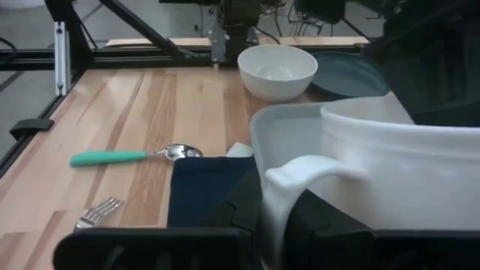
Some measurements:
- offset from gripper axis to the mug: 0.05 m right, then 0.01 m up
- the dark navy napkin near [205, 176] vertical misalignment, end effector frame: 0.11 m down
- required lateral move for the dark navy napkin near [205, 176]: left
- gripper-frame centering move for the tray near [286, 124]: 0.07 m right, then 0.08 m down
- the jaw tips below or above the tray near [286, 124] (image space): below
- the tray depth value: 0.44 m
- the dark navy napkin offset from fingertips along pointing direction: 0.20 m
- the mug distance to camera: 0.09 m
